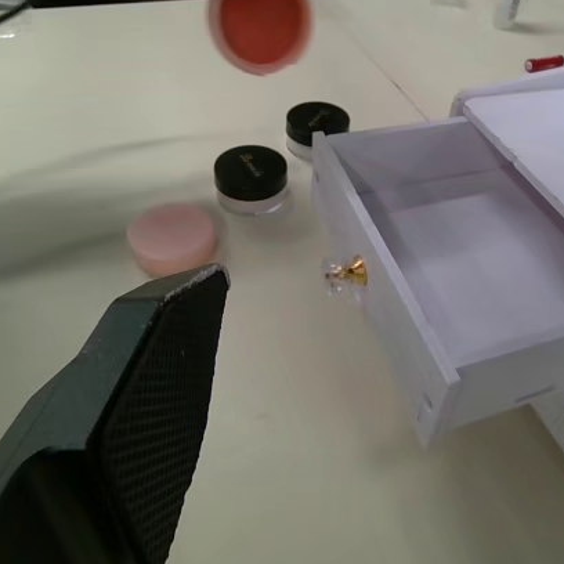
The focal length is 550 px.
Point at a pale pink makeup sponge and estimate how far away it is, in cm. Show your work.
Location: (172, 241)
Endpoints: (131, 250), (214, 226)
Size in the image = √((214 - 131)² + (250 - 226)²) = 86 px
Physical size ≈ 5.5 cm
Depth = focal length × physical size / size in the image = 550 × 5.5 / 86 = 35.2 cm
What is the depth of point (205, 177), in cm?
42.7
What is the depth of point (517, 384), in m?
0.201
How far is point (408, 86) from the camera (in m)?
0.570
